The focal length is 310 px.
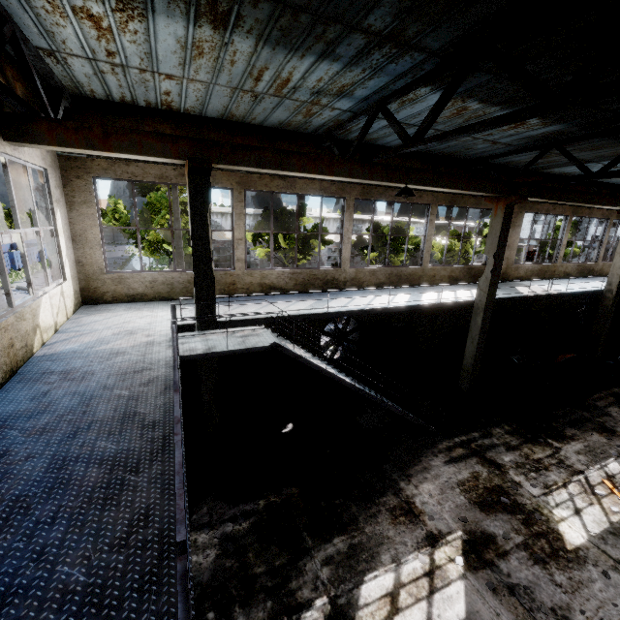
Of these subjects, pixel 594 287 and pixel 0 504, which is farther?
pixel 594 287

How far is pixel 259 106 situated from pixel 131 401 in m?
7.67

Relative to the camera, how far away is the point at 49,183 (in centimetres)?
729

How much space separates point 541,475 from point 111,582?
35.3 ft

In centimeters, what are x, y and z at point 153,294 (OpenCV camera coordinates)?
(-490, -50, 970)

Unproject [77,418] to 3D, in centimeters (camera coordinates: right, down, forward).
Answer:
(-306, 144, 409)

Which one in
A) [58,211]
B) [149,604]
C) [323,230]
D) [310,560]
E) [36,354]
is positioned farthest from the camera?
[323,230]

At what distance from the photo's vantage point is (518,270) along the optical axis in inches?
645

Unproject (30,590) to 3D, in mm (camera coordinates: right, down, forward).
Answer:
(-2011, 2018, 2230)

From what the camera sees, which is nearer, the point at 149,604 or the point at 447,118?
the point at 149,604

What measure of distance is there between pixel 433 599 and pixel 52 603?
21.1ft

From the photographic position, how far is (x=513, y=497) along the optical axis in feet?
26.5

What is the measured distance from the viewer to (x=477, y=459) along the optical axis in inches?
368

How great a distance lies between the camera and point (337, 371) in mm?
8750

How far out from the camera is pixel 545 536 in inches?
279

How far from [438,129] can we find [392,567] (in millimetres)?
11418

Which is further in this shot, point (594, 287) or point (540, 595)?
point (594, 287)

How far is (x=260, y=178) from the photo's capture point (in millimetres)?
10039

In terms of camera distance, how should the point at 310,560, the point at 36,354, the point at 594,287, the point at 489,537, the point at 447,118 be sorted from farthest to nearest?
the point at 594,287, the point at 447,118, the point at 489,537, the point at 310,560, the point at 36,354

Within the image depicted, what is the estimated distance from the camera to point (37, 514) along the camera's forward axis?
279cm

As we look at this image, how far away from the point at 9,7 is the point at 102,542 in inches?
288

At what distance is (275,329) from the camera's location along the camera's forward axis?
1170 centimetres

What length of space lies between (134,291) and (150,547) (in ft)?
27.6
